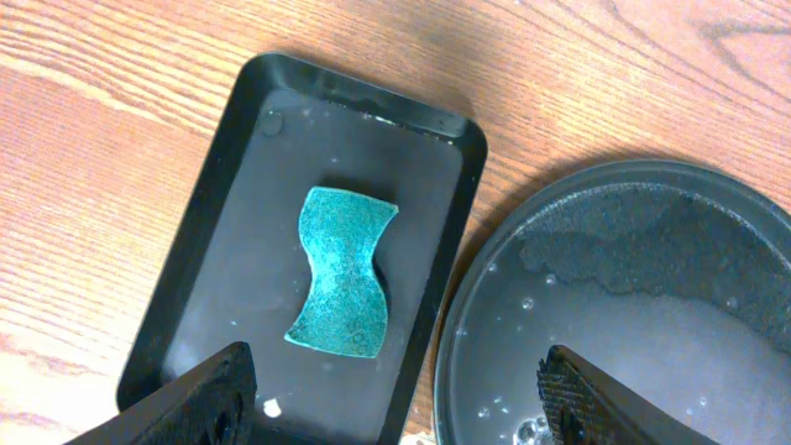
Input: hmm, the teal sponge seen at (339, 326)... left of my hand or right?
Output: Left.
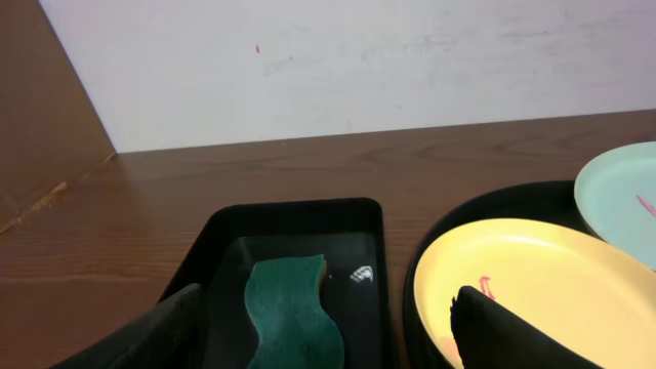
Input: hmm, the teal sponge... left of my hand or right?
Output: Left.
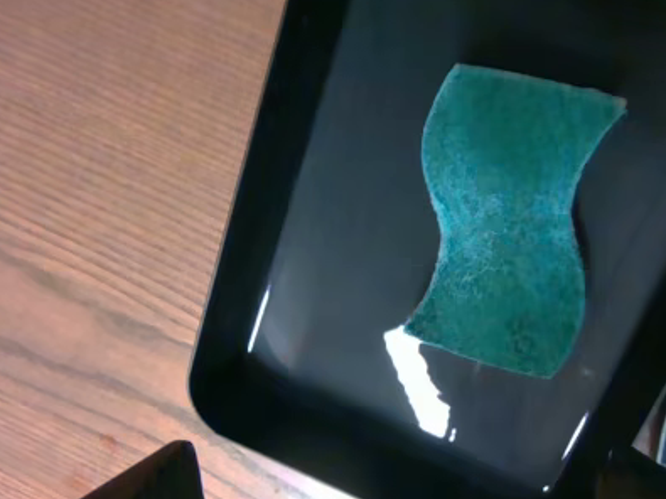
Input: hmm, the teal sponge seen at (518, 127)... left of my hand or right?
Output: Right.
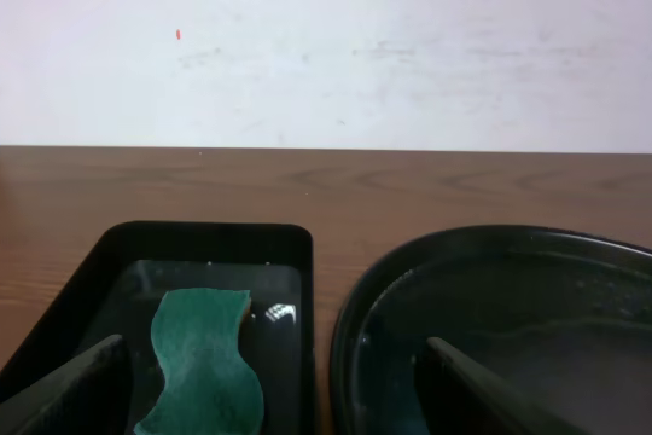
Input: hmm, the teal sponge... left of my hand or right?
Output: Left.
